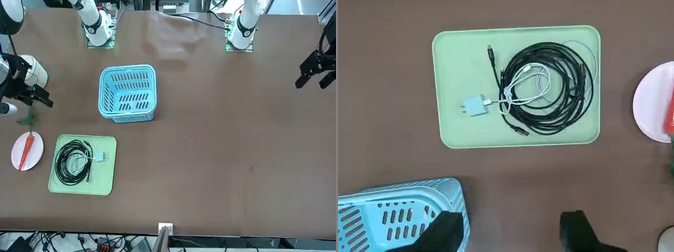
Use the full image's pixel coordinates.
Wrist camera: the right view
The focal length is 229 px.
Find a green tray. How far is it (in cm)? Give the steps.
Position in the image: (455, 59)
Edges: (436, 90), (600, 83)
Span in the image = sqrt((600 - 436)^2 + (90 - 83)^2) = 164 px
Physical span ≈ 38.3 cm
Depth = focal length * physical span / span in the image = 229 * 38.3 / 164 = 53.5 cm
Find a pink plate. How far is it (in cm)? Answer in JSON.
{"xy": [649, 112], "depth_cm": 53.2}
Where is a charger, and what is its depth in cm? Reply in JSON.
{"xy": [476, 106], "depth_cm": 52.8}
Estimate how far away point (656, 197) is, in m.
0.572
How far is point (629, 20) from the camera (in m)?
0.505
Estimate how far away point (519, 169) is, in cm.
56.2
